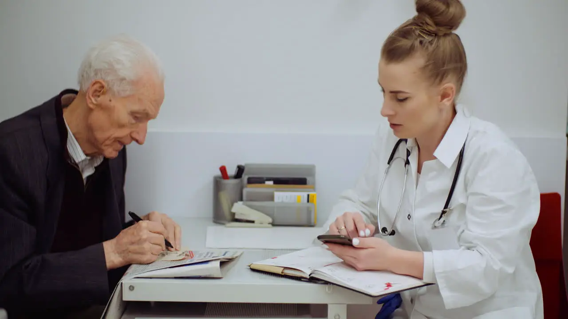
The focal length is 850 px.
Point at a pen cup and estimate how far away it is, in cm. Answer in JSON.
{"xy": [225, 198], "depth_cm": 209.6}
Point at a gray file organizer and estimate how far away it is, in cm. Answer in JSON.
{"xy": [267, 192], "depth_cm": 207.9}
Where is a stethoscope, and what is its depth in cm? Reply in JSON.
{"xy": [407, 162], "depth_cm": 181.2}
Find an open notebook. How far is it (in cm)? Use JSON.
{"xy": [336, 272], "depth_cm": 161.9}
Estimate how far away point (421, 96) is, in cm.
169.3
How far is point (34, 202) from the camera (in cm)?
172.3
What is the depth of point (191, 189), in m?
2.196
